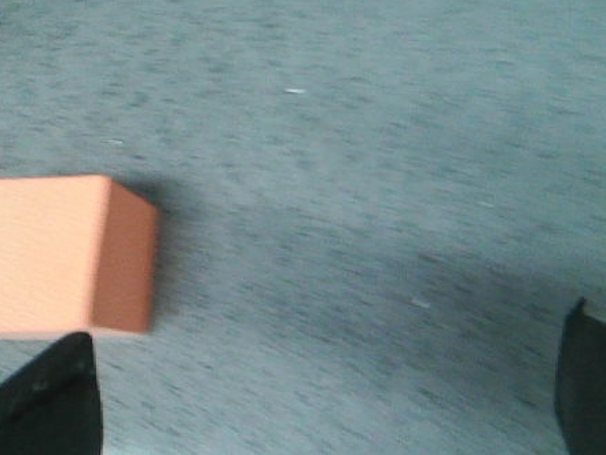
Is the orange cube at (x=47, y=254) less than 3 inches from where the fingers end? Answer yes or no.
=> no
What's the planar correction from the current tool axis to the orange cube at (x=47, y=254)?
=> left: 4.1 inches and down: 1.7 inches
